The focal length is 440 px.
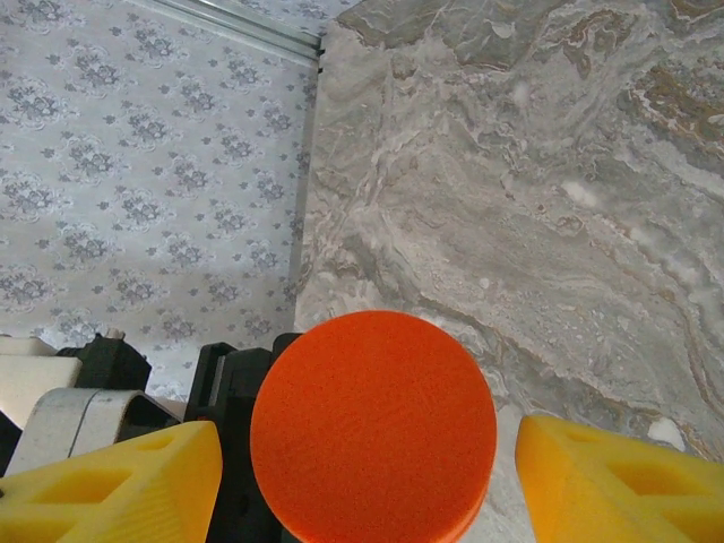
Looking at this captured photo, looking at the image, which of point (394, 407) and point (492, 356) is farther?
point (492, 356)

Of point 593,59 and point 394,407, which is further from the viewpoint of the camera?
point 593,59

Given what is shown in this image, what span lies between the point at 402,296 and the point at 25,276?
1.574 feet

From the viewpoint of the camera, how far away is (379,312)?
0.10 meters

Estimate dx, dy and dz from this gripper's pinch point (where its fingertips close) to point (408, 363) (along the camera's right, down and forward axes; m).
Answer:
(0.009, -0.016, 0.002)

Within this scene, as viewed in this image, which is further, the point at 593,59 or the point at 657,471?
the point at 593,59

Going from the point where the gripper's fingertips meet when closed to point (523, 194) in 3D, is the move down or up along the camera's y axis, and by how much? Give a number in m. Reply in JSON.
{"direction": "up", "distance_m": 0.104}

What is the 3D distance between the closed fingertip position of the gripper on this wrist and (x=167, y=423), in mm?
65

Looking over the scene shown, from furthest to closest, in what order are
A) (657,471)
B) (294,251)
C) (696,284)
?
(294,251)
(696,284)
(657,471)

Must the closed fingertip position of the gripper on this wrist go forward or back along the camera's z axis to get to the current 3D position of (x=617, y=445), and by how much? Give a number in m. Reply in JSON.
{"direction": "back", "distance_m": 0.019}

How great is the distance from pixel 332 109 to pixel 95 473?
0.64 m

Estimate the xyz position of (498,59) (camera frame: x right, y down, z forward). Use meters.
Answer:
(0.126, -0.200, 0.412)

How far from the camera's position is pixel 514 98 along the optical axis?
1.300 feet

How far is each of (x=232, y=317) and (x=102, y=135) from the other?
0.32m

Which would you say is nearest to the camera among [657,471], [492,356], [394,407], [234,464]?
[657,471]

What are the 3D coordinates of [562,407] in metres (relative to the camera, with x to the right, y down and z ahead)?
(0.158, 0.108, 0.348)

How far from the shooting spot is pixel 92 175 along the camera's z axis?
588 mm

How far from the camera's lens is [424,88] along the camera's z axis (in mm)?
491

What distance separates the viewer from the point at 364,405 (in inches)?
3.59

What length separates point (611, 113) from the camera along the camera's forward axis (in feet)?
1.07

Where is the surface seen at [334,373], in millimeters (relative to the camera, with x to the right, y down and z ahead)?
(-6, 22, 95)

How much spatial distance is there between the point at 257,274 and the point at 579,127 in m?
0.54

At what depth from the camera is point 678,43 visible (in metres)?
0.29

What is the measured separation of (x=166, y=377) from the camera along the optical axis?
676mm

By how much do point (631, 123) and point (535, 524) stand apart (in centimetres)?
32.0

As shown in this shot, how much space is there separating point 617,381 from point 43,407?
13.31 inches

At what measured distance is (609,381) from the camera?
1.053 feet
